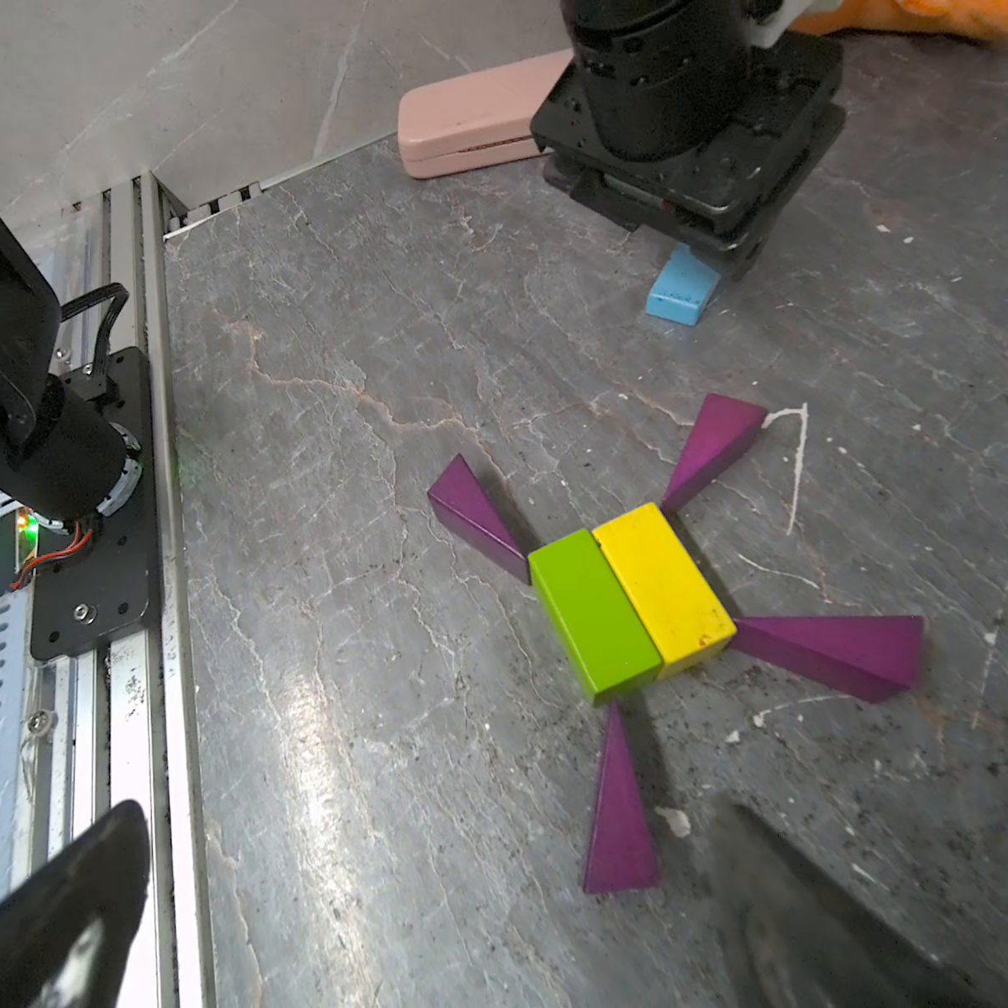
**is the green brick over 55mm wide**
no

**I'd like to know the width of the yellow block. I need it in millimeters. Just the number.**
30

